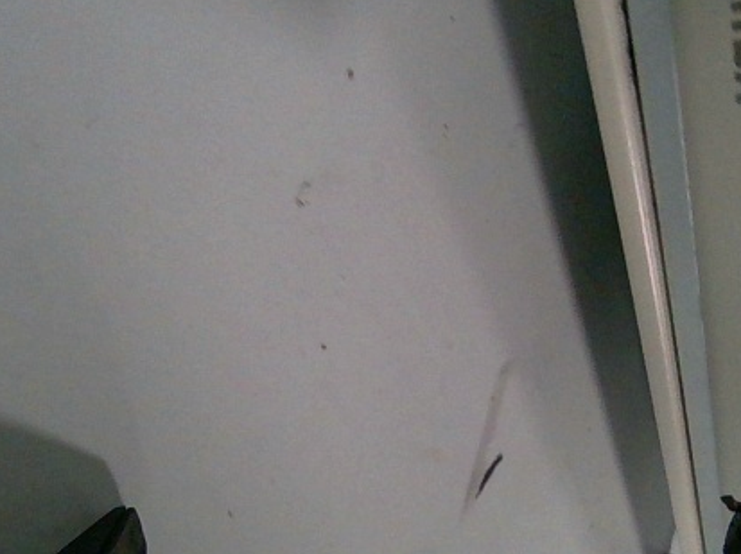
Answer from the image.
Operator: How far left/right must the TCP travel to sit in line with the small scrap at (492,468) (centimetres)? Round it. Use a full sentence.
Robot: The left-right offset of the small scrap at (492,468) with respect to the end effector is 3 cm to the right.
Operator: From the tips of the fingers, how far forward along the approach axis is the small scrap at (492,468) (centimetres)? Round it. Use a full sentence.
Robot: Moving straight along its axis, the tool tip reaches the level of the small scrap at (492,468) after 7 cm.
